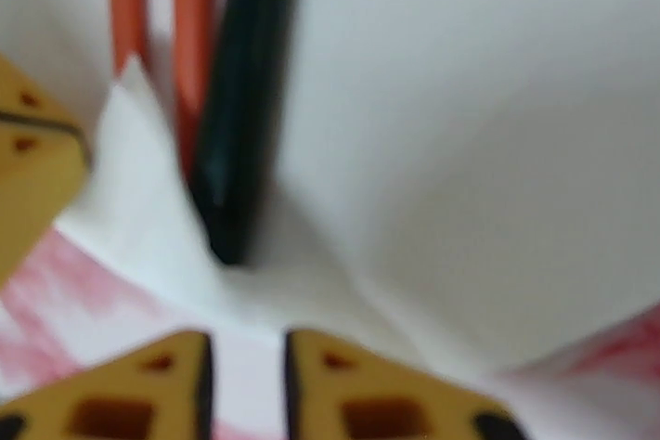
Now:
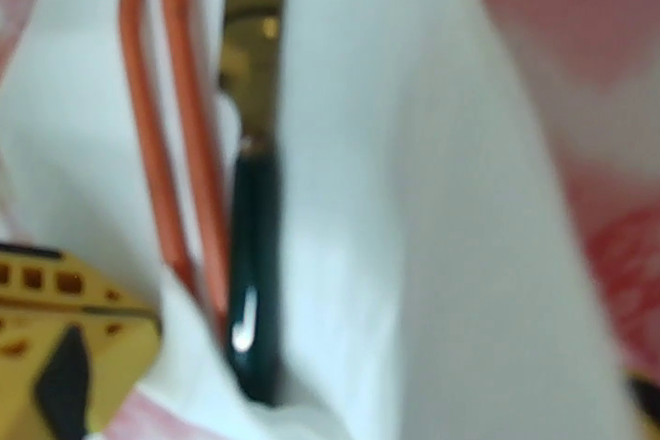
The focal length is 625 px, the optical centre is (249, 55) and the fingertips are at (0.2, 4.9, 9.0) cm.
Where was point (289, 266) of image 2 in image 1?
[298, 52]
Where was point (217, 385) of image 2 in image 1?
[172, 230]
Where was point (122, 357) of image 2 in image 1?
[33, 186]
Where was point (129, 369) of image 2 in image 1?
[42, 204]
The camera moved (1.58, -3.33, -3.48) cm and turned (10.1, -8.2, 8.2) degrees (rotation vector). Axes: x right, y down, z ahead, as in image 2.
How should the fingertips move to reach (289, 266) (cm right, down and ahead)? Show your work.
Match in image 1: (298, 52)
Lens distortion: too large to triangulate
Depth by eye ≈ 14.3 cm
Right of the camera ≈ 0.9 cm
Down from the camera ≈ 5.1 cm
Offset = (right, down, depth) − fingertips = (0.9, 5.1, 14.3) − (0.2, 4.9, 9.0) = (0.7, 0.2, 5.3) cm
Between the fingers? no
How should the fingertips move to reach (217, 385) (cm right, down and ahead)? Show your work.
Match in image 1: (172, 230)
Lens distortion: small
With the camera's turn undone = (172, 230) rotated by (-10.1, 8.2, -8.2) degrees = (295, 358)
Disparity in x = 295 − 217 = 78 px
Pixels from centre = 295 − 249 = 46 px
Depth = (focal length × move right − pixels from centre × move ahead) / disparity = (625 × 1.58 − 46 × (-3.48)) / 78 = (987.5 − (-160.08)) / 78 = 1147.58 / 78 = 14.7 cm
Right of the camera ≈ -0.9 cm
Down from the camera ≈ 8.8 cm
Offset = (right, down, depth) − fingertips = (-0.9, 8.8, 14.7) − (0.2, 4.9, 9.0) = (-1.1, 3.9, 5.7) cm
Between the fingers? no
